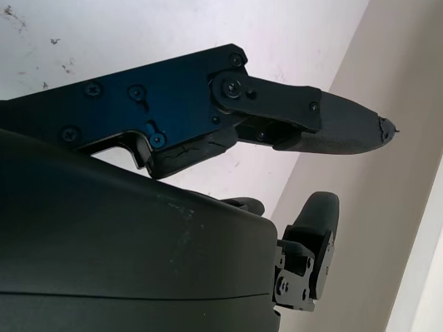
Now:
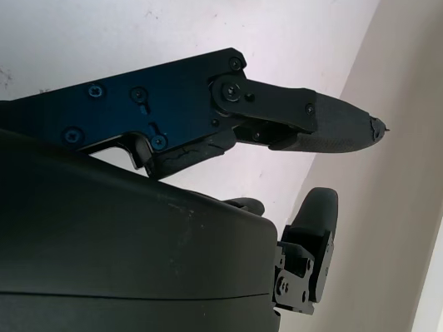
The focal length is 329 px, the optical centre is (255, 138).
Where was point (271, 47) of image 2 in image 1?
[268, 19]
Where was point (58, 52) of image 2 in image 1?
[66, 2]
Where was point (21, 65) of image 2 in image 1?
[32, 11]
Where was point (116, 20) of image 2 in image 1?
out of view
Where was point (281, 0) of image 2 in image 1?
out of view
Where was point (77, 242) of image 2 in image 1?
on the gripper
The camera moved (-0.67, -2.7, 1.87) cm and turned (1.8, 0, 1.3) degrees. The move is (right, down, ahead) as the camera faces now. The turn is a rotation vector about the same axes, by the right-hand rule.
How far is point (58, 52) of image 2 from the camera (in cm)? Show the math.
Match in image 1: (66, 2)
Lens distortion: small
Corrected for the turn = (66, 2) rotated by (-1.8, 0, -1.3) degrees = (65, 18)
Shift in y = 18 - 52 = -34 px
Pixels from centre = 18 - 138 = -120 px
Depth = (focal length * move down - pixels from centre * move ahead) / shift = (329 * (-2.7) - (-120) * 1.87) / (-34) = (-888.3 - (-224.4)) / (-34) = -663.9 / (-34) = 19.5 cm
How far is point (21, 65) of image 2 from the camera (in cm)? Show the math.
Match in image 1: (32, 11)
Lens distortion: small
Corrected for the turn = (32, 11) rotated by (-1.8, 0, -1.3) degrees = (32, 28)
Shift in y = 28 - 65 = -37 px
Pixels from centre = 28 - 138 = -110 px
Depth = (focal length * move down - pixels from centre * move ahead) / shift = (329 * (-2.7) - (-110) * 1.87) / (-37) = (-888.3 - (-205.7)) / (-37) = -682.6 / (-37) = 18.4 cm
